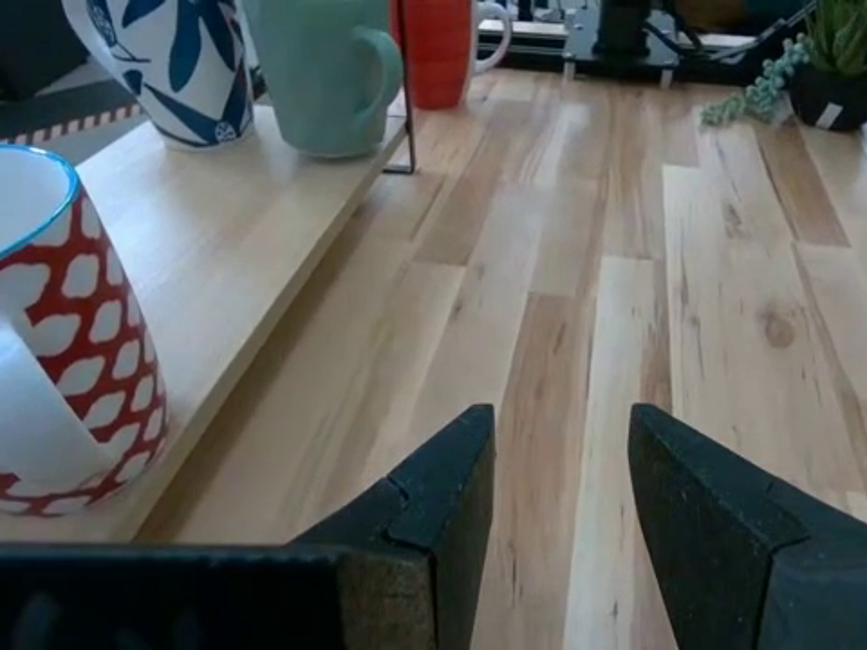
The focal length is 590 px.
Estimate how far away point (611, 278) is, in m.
0.383
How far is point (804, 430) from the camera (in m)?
0.294
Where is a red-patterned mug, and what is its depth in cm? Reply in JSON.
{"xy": [49, 385], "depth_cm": 14.1}
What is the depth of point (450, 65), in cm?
54.7
